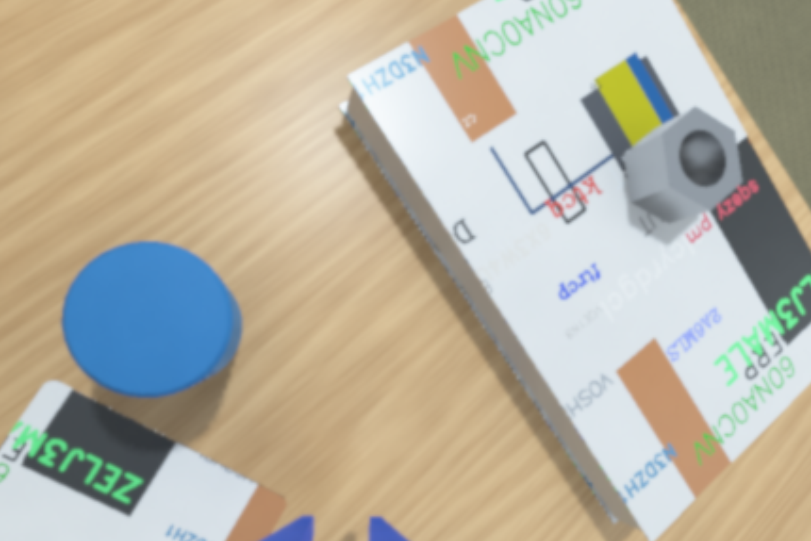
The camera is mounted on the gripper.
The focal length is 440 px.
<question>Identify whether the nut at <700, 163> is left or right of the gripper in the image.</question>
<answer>right</answer>
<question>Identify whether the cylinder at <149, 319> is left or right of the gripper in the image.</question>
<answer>left</answer>
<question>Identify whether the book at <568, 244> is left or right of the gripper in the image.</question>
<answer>right</answer>
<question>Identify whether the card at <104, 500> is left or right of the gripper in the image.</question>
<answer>left</answer>
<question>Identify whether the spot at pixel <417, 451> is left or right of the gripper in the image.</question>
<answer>right</answer>
